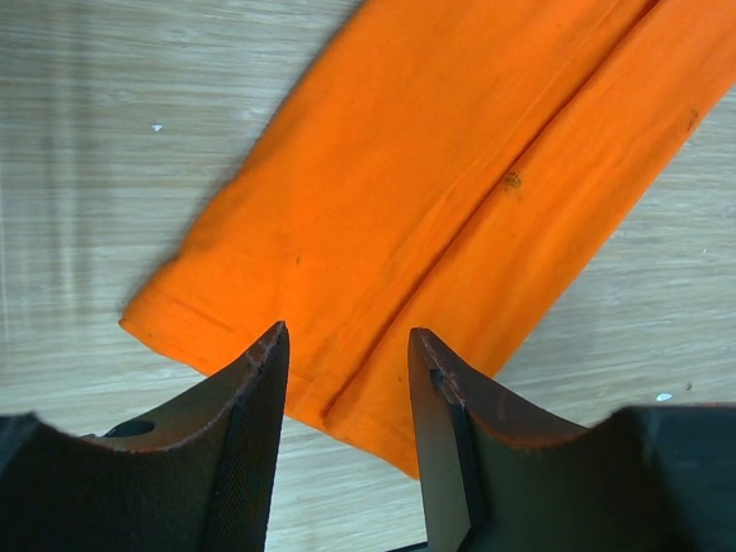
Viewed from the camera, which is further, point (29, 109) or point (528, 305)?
point (528, 305)

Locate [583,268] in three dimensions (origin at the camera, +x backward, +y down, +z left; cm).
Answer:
(-33.7, -0.5, -14.5)

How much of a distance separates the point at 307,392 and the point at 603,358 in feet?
0.758

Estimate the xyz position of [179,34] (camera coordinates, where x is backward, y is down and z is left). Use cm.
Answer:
(-22.0, -10.8, 8.5)

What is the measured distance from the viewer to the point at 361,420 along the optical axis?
0.314 m

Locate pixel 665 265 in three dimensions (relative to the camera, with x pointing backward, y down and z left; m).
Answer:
(-0.372, -0.008, -0.223)

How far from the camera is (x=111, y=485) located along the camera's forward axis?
0.045 meters

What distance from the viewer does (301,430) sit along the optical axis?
30.9cm

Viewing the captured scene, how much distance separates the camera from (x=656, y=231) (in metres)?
0.358

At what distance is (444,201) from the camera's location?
0.949 ft

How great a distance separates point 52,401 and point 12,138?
5.15 inches

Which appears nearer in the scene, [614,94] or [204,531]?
[204,531]

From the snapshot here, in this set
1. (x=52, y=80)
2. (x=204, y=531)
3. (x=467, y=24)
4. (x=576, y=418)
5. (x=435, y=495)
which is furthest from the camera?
(x=576, y=418)

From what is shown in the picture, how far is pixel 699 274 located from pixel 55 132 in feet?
1.436

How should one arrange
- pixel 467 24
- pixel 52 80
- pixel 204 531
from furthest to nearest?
pixel 467 24, pixel 52 80, pixel 204 531

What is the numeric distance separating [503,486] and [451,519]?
0.032 meters

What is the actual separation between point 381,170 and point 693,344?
32.0cm

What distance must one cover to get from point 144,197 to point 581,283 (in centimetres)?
28.4

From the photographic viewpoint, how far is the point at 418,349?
0.125 meters

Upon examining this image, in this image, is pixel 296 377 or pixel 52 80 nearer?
pixel 52 80

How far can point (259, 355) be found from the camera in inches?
4.60

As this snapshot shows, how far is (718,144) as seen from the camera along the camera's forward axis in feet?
1.153

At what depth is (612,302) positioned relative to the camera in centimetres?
36.5
